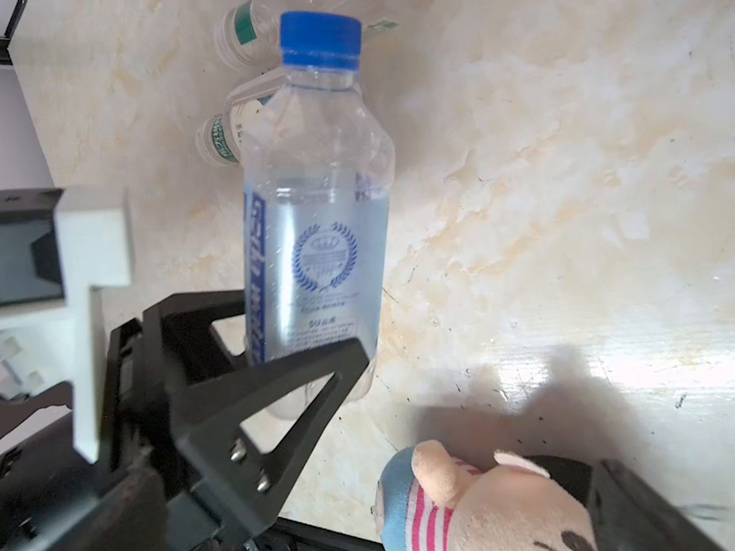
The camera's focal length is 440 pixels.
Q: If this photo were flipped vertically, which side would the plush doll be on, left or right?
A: right
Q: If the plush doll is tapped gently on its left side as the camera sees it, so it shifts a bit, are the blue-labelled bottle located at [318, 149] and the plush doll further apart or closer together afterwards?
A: further apart
